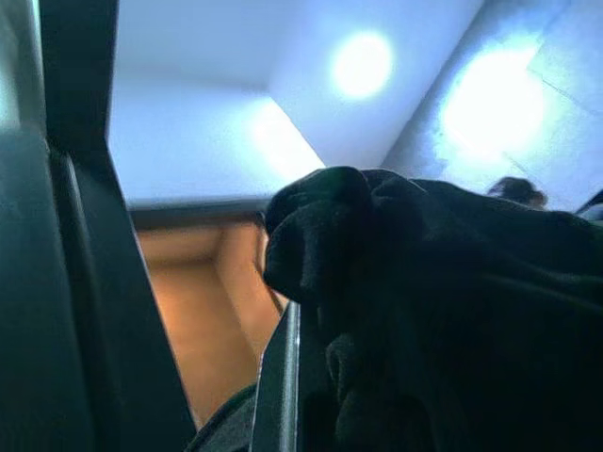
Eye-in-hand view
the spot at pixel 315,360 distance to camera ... 6.7 centimeters
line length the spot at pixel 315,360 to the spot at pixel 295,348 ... 0.4 centimeters
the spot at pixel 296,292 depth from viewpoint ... 7.6 centimeters
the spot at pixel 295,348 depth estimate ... 6.9 centimeters
